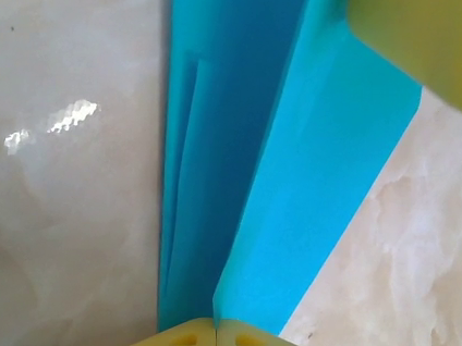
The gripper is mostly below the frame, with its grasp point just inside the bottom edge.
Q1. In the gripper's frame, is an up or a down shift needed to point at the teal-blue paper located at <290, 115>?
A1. Move up.

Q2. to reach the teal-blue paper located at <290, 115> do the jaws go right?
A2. yes

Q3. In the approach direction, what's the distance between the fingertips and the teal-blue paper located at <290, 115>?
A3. Roughly 1.2 in ahead of the tips.

